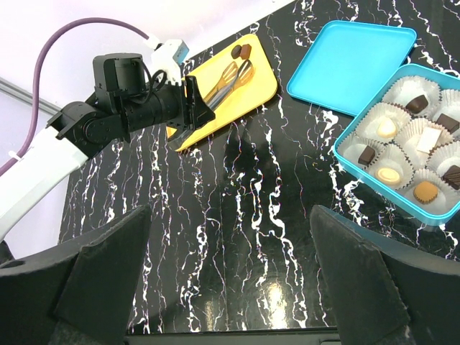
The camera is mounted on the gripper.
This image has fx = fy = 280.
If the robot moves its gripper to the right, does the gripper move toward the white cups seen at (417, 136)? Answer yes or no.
yes

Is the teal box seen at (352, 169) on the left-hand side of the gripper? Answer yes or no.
no

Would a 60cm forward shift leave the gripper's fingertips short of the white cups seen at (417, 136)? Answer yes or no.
no

